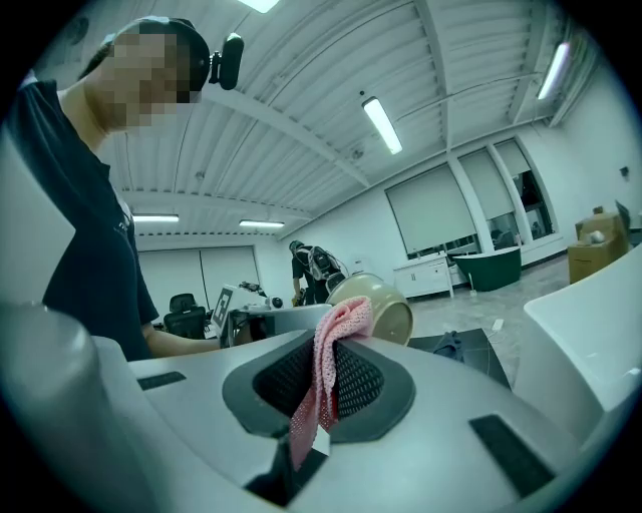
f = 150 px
1. Compute the depth of pixel (315, 226) in camera coordinates. In feet, please. Leave out the unit.
14.8
2. Compute the depth of pixel (419, 251) in camera coordinates. In feet, please. Leave out the unit.
9.7
3. Compute the depth of pixel (212, 280) in camera coordinates. In feet, please. Leave out the unit.
11.8
4. Compute the depth of pixel (252, 146) in camera coordinates. In feet, please. Leave out the unit.
5.7
5. Compute the depth of pixel (191, 250) in camera coordinates. In feet, please. Leave out the unit.
10.8
6. Compute the depth of pixel (405, 202) in camera coordinates. In feet, please. Leave out the unit.
10.1
7. Can you tell how far pixel (314, 194) is from the camera? In feet, please. Leave out the unit.
11.5
